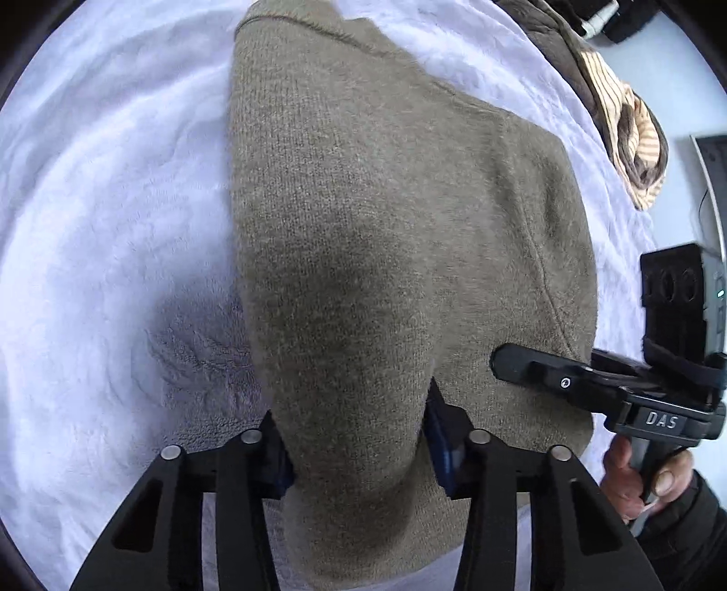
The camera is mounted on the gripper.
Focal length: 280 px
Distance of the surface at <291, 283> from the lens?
~80 mm
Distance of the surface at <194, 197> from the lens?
~114 mm
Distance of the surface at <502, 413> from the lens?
~150 mm
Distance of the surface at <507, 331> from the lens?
~150 mm
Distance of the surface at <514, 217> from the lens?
~159 mm
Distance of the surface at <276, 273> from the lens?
~81 mm
